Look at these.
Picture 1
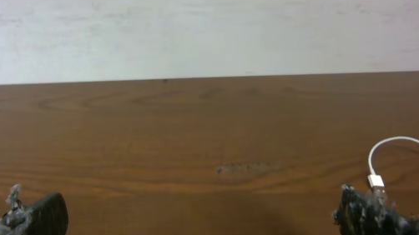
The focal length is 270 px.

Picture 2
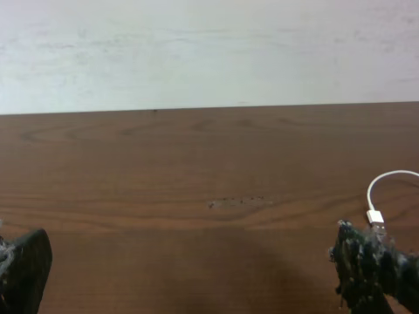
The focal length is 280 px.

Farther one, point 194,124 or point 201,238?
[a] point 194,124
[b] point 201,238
a

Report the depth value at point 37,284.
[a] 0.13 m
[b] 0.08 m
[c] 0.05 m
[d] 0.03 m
b

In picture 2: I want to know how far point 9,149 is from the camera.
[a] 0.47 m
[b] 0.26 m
a

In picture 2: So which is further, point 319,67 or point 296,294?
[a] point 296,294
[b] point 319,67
b

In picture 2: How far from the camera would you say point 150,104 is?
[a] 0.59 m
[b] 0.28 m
a

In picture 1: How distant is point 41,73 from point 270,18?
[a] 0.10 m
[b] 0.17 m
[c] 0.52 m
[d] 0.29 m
c

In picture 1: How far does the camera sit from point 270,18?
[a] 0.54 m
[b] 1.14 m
a

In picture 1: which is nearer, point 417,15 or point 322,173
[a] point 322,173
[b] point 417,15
a

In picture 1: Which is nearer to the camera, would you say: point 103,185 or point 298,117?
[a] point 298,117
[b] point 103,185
b

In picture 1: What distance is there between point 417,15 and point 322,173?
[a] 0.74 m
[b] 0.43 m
b

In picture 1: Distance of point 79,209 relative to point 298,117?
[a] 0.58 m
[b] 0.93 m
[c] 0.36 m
c

